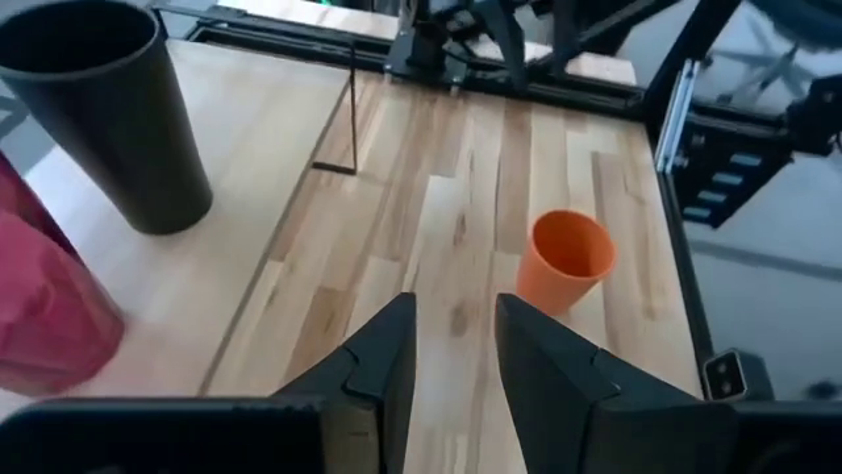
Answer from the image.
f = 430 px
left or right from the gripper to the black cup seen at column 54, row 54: left
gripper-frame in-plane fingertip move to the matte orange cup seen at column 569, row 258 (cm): right by 13.8, down by 11.2
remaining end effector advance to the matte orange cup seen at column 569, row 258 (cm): 31.1
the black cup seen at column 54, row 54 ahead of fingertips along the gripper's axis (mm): 154
